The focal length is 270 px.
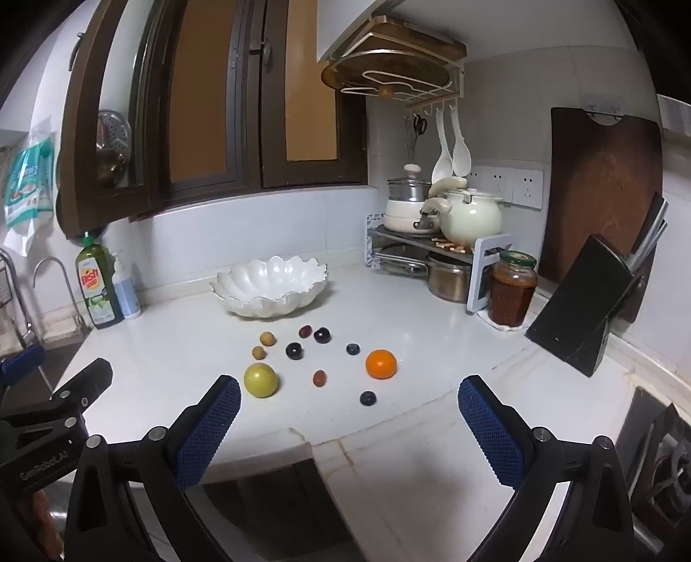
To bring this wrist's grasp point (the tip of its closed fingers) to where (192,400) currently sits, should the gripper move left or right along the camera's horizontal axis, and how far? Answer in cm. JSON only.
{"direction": "left", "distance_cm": 23.3}

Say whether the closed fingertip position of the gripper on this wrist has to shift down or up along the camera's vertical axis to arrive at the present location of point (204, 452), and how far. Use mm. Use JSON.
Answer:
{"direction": "down", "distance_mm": 17}

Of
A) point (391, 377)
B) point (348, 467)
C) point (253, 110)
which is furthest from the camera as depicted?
point (253, 110)

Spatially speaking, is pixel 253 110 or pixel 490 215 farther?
pixel 253 110

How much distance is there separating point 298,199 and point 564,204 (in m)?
0.686

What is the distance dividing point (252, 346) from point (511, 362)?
1.507 feet

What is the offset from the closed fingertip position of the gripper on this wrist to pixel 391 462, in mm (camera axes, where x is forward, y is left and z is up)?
(118, -45, -143)

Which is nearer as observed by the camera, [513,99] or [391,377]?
[391,377]

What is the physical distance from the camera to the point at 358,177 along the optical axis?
83.5 cm

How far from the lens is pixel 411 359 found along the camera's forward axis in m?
0.418

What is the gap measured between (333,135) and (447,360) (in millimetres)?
759

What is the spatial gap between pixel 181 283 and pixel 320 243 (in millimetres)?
440

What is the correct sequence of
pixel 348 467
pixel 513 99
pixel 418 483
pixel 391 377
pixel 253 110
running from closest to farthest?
pixel 418 483 < pixel 348 467 < pixel 391 377 < pixel 513 99 < pixel 253 110

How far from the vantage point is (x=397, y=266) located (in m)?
0.846

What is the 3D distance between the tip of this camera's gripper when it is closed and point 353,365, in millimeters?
288

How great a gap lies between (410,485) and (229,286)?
0.592 m

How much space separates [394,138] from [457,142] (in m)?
0.286

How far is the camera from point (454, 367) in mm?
392

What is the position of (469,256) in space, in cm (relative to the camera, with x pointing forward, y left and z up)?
(51.2, -25.1, 8.6)

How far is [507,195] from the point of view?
0.540 meters

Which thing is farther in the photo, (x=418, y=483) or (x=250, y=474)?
(x=250, y=474)

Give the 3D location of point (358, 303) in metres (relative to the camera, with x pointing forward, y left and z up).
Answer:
(0.610, -0.020, -0.013)

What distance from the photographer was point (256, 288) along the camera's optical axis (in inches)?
26.67

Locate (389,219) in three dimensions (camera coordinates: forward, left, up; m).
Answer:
(0.697, -0.110, 0.211)

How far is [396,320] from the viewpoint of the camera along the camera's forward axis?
53.6 cm

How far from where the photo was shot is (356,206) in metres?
0.805

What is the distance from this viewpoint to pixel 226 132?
66.9 centimetres
